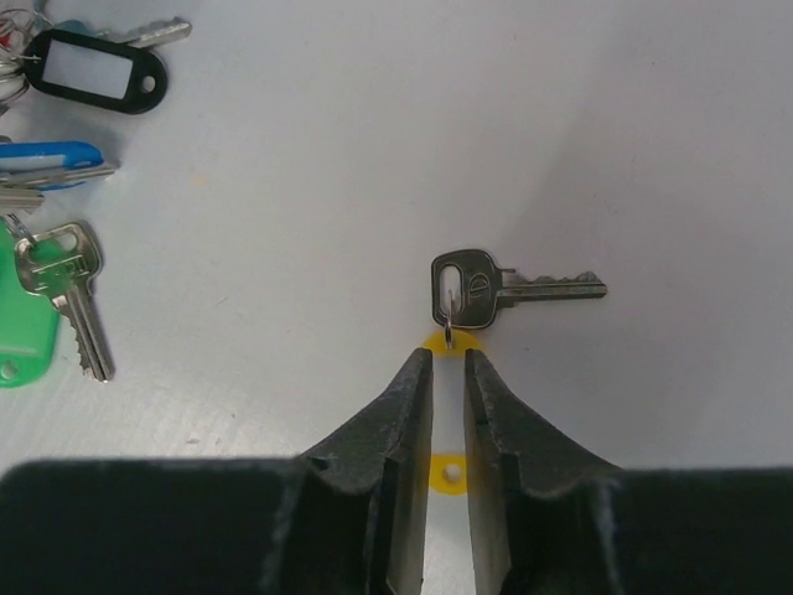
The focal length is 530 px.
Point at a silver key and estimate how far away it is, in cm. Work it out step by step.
Pixel: (56, 278)
Edge pixels: (48, 230), (94, 378)
Span in the image = √((94 − 48)² + (378 − 230)²) = 155 px
True span ≈ 5.1 cm
Depth = focal length × true span ÷ span in the image = 530 × 5.1 ÷ 155 = 17.4 cm
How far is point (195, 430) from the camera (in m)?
0.167
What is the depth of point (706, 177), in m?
0.161
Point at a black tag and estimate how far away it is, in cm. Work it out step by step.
Pixel: (78, 56)
Edge pixels: (24, 54), (166, 89)
Span in the image = √((166 − 24)² + (89 − 54)²) = 146 px
True span ≈ 5.0 cm
Depth = focal length × true span ÷ span in the image = 530 × 5.0 ÷ 146 = 18.2 cm
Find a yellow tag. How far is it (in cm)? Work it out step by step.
Pixel: (446, 464)
Edge pixels: (447, 454), (447, 493)
Span in the image = 493 − 454 = 39 px
True span ≈ 1.2 cm
Depth = focal length × true span ÷ span in the image = 530 × 1.2 ÷ 39 = 16.3 cm
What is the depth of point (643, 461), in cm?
15.6
